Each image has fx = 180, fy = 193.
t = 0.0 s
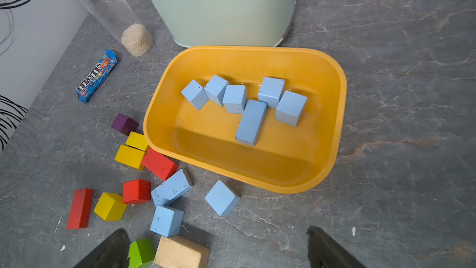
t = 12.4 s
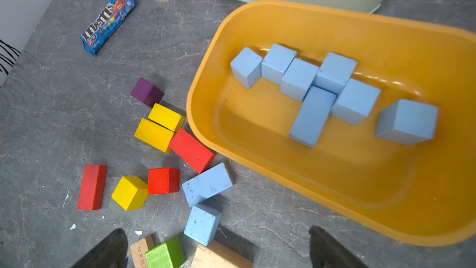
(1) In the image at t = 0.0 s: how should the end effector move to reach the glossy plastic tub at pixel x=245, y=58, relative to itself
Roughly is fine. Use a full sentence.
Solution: The fingertips need to go 37 millimetres to the right, 56 millimetres up and 220 millimetres forward.
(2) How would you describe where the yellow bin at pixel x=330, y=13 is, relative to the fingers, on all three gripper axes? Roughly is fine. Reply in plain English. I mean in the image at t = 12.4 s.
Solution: Looks like 108 millimetres to the right, 104 millimetres up and 145 millimetres forward.
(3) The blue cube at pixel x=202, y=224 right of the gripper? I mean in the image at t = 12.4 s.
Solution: no
